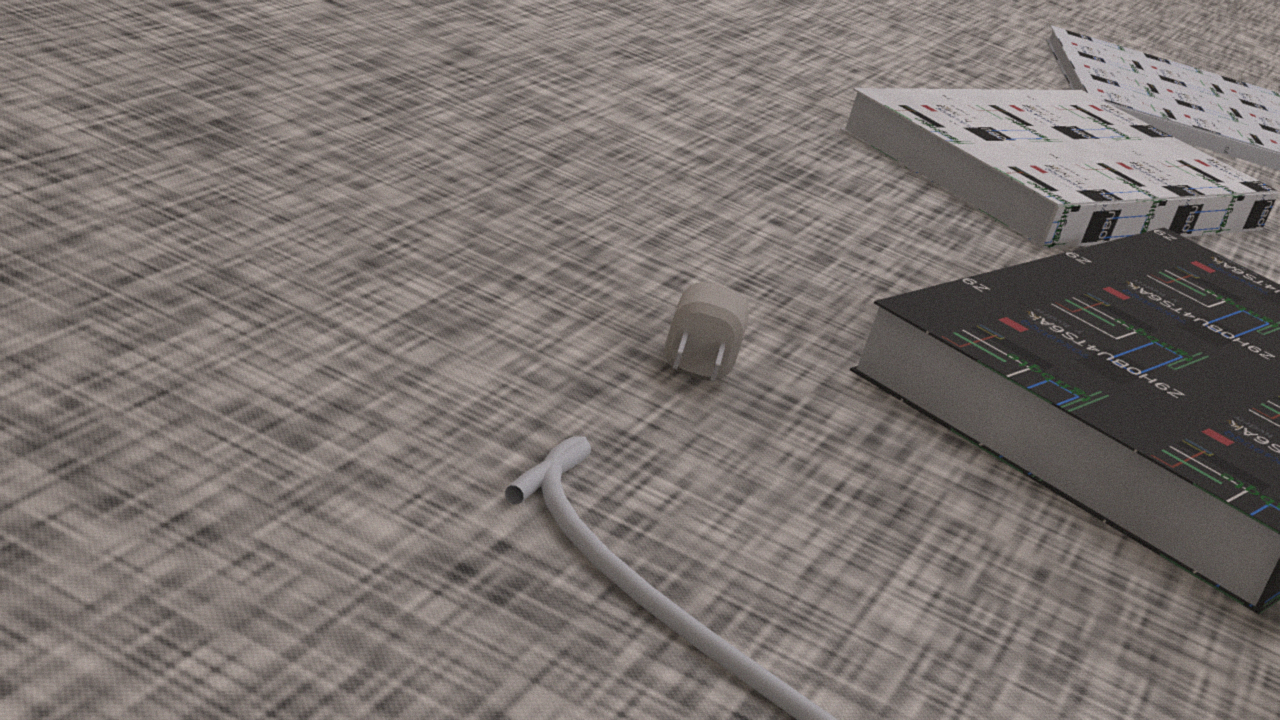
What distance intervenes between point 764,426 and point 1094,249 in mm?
236

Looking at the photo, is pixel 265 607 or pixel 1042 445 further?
pixel 1042 445

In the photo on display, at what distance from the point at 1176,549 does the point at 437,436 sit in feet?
0.788

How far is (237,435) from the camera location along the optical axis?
509mm

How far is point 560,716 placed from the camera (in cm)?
43.6

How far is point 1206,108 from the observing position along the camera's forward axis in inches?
45.43

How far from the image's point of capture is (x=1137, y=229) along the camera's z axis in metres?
0.895

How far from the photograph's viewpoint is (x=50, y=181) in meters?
0.622

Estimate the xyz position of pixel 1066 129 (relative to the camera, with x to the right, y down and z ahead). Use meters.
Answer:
(0.220, -0.119, 0.963)

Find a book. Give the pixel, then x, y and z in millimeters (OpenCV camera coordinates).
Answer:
[1057, 164], at (201, -94, 898)

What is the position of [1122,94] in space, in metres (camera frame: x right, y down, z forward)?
(0.291, -0.160, 1.125)

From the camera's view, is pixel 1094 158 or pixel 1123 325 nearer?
pixel 1123 325

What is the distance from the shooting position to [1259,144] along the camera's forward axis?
43.55 inches

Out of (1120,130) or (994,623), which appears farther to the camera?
(1120,130)

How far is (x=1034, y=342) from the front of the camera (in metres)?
0.659

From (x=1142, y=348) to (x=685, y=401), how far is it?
188 mm

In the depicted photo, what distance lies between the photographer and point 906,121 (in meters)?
0.901

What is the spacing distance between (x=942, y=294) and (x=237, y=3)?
365 mm
